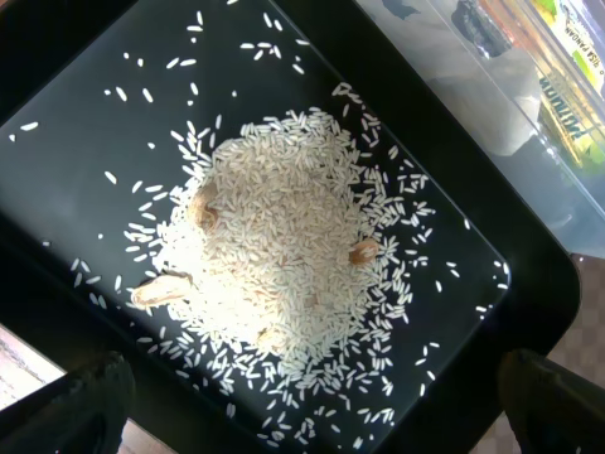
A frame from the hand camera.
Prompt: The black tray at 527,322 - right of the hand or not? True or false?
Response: true

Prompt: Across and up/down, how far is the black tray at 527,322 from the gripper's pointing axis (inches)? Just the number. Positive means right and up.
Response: 4.8, -3.0

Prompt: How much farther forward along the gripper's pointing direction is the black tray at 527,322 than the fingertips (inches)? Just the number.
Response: 4.5

